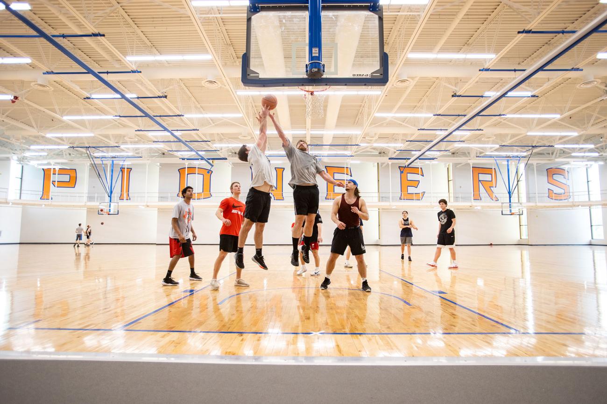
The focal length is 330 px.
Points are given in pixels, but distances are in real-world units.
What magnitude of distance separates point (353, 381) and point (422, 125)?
14.5m

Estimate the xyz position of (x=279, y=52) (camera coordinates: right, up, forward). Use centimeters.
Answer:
(-34, 214, 467)

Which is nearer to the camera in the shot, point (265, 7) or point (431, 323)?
point (431, 323)

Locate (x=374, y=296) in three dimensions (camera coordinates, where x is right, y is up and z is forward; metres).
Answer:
(0.97, -1.30, 4.50)

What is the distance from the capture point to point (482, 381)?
1.74 m

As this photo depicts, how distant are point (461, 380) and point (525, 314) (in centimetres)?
232

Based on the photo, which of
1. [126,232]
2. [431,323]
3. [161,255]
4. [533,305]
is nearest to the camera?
[431,323]

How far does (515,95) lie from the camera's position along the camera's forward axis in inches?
437

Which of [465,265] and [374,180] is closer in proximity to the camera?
[465,265]

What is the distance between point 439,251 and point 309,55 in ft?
21.5

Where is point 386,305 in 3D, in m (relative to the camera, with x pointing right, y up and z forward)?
(0.99, -1.24, 3.92)

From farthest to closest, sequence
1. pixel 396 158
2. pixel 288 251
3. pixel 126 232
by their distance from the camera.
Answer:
pixel 126 232
pixel 396 158
pixel 288 251

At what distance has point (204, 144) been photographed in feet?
63.8

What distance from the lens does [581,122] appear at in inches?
672

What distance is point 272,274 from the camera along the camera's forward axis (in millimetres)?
7004

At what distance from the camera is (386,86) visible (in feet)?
34.9

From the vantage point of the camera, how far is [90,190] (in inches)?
937

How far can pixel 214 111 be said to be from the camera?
51.7 ft

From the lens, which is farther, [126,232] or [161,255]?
[126,232]

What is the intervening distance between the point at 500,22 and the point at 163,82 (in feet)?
38.0

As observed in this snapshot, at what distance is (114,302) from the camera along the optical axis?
410 cm

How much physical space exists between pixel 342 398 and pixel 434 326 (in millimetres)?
1698

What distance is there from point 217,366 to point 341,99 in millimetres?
10965
